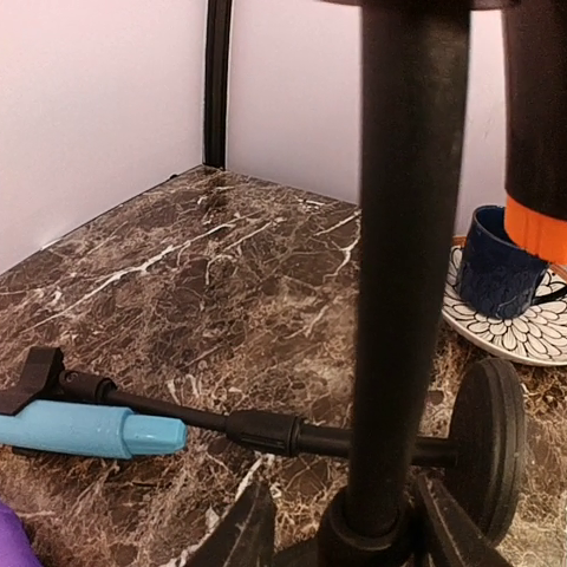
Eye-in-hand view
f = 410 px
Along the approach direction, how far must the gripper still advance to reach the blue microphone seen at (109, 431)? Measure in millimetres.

84 mm

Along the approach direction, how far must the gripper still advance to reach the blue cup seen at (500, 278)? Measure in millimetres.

262 mm

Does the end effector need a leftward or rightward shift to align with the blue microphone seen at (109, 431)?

left

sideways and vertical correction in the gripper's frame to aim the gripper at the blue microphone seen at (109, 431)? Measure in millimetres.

left by 133 mm and down by 71 mm

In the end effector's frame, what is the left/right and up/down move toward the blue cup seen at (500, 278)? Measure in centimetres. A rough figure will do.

right by 15 cm and down by 5 cm

